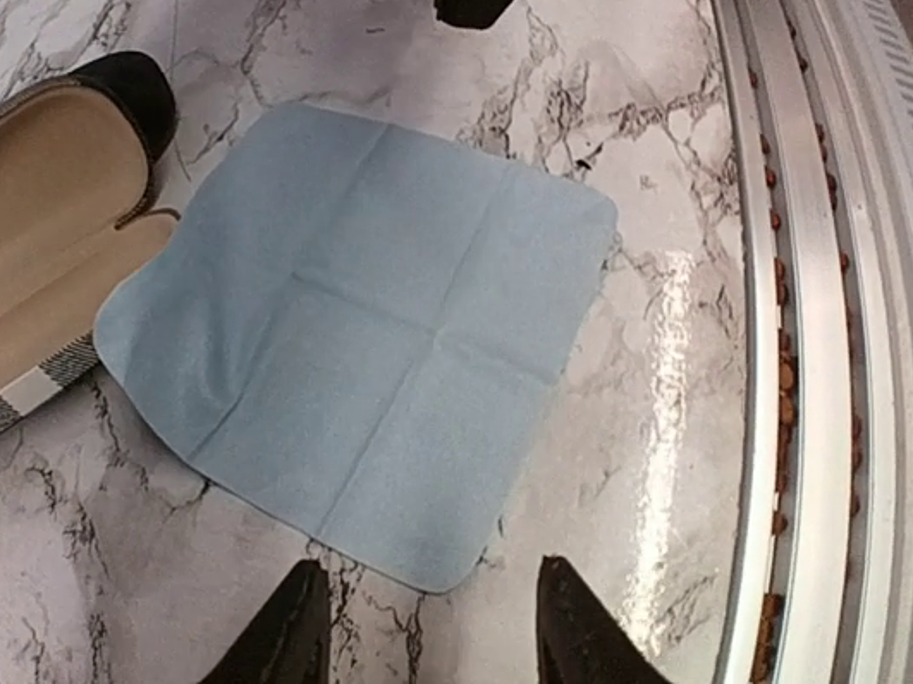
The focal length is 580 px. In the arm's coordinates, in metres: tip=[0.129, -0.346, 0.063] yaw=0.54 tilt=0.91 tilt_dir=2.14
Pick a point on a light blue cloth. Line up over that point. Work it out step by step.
Light blue cloth: at (344, 335)
Spot straight below the gripper: (442, 577)
Error right in the image ≈ -0.028 m
Error up in the image ≈ 0.070 m
Image right, in the arm's axes = (cos(yaw), sin(yaw)) = (cos(0.54), sin(0.54)) = (0.858, 0.514)
Image up, in the arm's axes = (-sin(yaw), cos(yaw)) = (-0.514, 0.858)
Move = error right · image right + error up · image up = -0.028 · (0.858, 0.514) + 0.070 · (-0.514, 0.858) = (-0.060, 0.046) m
New position = tip + move = (0.129, -0.346) + (-0.060, 0.046) = (0.069, -0.300) m
Distance to move = √((-0.060)² + 0.046²) = 0.076 m
Lined up before moving (within 0.02 m)? 0.076 ≥ 0.02, so no
